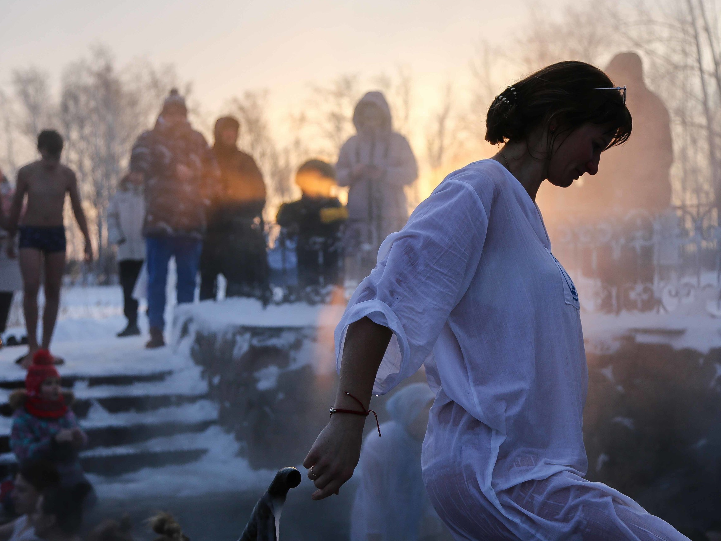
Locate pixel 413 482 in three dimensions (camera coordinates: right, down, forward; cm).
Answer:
(35, 140, 466)

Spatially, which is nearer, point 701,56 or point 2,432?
point 2,432

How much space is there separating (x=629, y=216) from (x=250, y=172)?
3675mm

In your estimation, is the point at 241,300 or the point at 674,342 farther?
the point at 241,300

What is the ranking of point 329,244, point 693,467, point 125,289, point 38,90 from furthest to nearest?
point 38,90 → point 125,289 → point 329,244 → point 693,467

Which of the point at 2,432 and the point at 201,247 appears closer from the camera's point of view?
the point at 2,432

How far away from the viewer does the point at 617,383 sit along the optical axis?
495cm

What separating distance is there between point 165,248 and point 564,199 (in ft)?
12.2

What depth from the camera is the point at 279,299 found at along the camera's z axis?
6.94 m

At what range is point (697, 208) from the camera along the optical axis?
5.24m

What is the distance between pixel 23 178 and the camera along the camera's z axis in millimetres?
6081

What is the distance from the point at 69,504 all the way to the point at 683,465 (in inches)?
161

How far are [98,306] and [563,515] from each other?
14904mm

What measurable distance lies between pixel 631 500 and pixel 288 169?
90.1 feet

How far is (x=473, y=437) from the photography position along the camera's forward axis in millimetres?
1172

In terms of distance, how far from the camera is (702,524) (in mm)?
4376

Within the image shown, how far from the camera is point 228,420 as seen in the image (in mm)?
6244

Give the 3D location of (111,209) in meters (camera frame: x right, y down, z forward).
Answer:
(-2.90, -0.71, 8.48)

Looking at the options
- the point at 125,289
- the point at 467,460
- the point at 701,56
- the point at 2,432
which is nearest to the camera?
the point at 467,460

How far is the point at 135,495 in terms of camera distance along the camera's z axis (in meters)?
5.27

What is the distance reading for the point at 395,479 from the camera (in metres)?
4.62

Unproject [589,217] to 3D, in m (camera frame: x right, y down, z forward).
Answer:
(1.87, -0.43, 5.73)

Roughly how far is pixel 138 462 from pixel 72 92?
22.0 m
